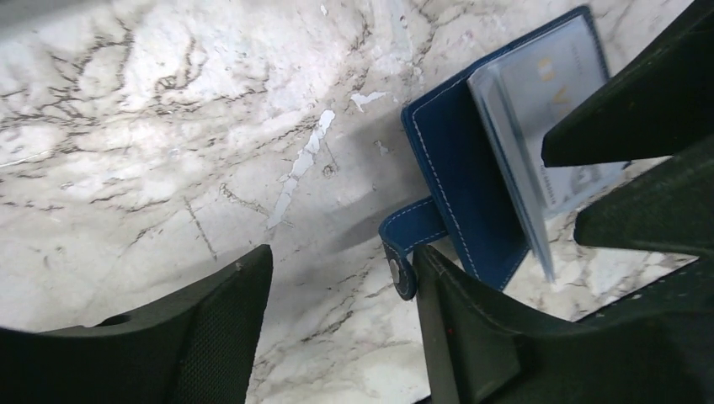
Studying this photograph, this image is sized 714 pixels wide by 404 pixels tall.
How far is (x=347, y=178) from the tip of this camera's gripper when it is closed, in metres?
0.047

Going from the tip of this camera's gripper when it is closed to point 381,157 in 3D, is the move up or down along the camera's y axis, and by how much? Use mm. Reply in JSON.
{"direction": "up", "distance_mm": 44}

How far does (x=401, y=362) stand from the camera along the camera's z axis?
0.209 metres

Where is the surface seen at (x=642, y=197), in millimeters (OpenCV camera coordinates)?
(77, -3, 99)

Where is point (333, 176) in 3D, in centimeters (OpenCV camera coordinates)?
(-1.3, -1.5, 18.1)

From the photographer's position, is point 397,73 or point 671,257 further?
point 671,257

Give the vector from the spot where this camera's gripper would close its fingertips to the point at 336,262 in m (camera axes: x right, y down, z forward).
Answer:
(-0.005, 0.010, 0.039)

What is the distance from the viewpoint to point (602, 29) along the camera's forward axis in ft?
0.719

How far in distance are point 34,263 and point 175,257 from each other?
0.053 meters

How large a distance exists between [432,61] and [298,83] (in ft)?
0.233

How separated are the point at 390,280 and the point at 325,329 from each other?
1.69 inches

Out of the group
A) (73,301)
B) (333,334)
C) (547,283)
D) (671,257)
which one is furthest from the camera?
(671,257)

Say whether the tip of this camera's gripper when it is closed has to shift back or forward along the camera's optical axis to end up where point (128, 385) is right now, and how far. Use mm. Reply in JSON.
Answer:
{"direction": "back", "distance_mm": 92}

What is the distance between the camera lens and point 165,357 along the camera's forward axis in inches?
2.60

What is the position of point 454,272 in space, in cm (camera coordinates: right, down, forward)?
(2.8, 2.0, 10.9)

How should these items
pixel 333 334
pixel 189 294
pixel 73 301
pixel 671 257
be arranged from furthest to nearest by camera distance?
1. pixel 671 257
2. pixel 333 334
3. pixel 73 301
4. pixel 189 294

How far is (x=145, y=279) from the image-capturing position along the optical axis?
0.162 metres

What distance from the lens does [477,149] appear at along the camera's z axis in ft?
0.542

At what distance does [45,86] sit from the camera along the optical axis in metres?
0.141

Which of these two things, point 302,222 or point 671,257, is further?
point 671,257

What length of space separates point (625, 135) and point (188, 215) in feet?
0.607

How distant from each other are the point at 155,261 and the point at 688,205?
19.3cm

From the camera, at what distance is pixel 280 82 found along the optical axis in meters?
0.167

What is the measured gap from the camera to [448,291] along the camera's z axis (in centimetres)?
9.7

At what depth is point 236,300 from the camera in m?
0.104

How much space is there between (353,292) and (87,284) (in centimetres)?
12.0
